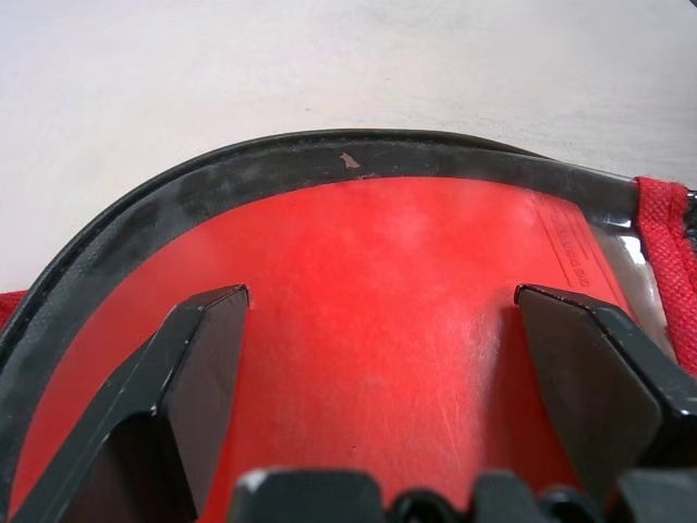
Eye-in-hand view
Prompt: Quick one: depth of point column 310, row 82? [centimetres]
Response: That's 20.9 cm.

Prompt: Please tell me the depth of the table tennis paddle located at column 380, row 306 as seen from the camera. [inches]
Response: 4.3 in from the camera.

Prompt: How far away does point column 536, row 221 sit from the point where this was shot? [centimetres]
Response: 12.2 cm, roughly.

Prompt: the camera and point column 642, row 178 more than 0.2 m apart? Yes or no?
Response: no

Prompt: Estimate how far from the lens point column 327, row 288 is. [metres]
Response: It's roughly 0.112 m from the lens.

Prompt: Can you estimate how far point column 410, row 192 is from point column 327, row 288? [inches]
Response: 1.7 in or so.

